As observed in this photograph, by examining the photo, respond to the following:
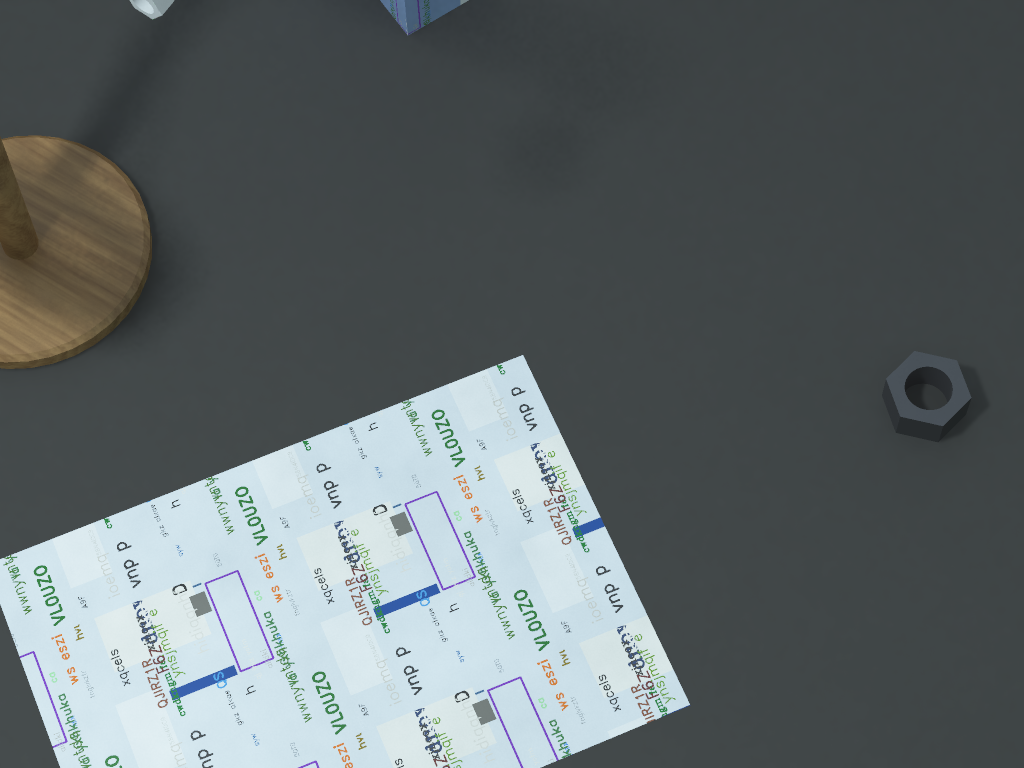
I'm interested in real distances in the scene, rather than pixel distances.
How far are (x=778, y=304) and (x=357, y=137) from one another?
24.9cm

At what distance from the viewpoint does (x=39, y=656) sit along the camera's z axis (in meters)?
1.345

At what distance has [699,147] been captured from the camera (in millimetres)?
1465

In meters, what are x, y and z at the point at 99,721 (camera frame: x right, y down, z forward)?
(-0.204, 0.167, 1.330)

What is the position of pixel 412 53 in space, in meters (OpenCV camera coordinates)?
(-0.055, -0.184, 1.494)

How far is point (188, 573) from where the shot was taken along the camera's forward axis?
1.363 m

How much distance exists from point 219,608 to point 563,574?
17.4cm

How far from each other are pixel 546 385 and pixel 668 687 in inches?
6.95

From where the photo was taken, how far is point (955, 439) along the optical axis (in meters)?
1.388

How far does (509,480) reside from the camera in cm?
138.2

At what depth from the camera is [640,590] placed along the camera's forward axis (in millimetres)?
1355

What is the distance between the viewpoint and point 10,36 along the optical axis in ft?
4.932

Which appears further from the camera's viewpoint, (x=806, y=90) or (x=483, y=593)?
(x=806, y=90)

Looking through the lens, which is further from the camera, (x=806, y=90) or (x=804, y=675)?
(x=806, y=90)

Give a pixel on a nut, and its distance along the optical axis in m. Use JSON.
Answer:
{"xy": [934, 376], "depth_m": 1.391}

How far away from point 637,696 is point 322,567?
17.3cm

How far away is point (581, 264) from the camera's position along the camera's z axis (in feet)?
4.709
